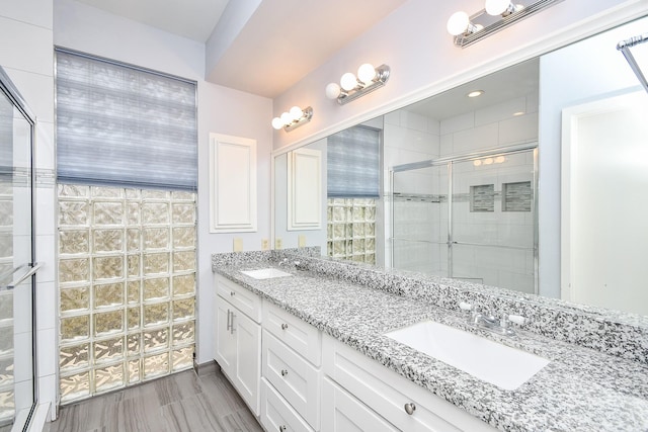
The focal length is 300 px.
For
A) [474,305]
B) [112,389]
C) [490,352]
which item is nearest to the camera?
[490,352]

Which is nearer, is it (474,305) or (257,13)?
(474,305)

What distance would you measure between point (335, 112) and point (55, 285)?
199 cm

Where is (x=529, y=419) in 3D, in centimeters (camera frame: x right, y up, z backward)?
(42, -42, -62)

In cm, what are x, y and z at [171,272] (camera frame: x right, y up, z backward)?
(-114, -42, -228)

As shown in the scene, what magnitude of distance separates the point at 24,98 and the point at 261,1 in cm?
139

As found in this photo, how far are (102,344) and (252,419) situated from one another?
44.4 inches

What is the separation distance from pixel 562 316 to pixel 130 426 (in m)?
2.26

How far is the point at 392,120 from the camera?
5.44ft

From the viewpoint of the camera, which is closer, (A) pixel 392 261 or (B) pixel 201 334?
(A) pixel 392 261

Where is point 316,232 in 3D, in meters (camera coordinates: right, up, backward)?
(-0.06, -0.12, -2.31)

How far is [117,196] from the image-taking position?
6.81 feet

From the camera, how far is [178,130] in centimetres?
229

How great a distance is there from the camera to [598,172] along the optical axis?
3.24ft

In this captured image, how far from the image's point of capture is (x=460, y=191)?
1431 millimetres

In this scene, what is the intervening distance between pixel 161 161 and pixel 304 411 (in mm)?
1888

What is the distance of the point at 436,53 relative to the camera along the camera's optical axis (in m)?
1.37

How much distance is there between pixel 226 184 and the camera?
2469mm

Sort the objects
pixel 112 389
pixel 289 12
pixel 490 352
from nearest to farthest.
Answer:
pixel 490 352 < pixel 289 12 < pixel 112 389

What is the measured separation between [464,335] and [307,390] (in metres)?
0.68

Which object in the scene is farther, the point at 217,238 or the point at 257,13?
the point at 217,238

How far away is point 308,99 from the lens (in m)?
2.29

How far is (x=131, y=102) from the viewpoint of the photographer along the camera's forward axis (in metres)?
2.11
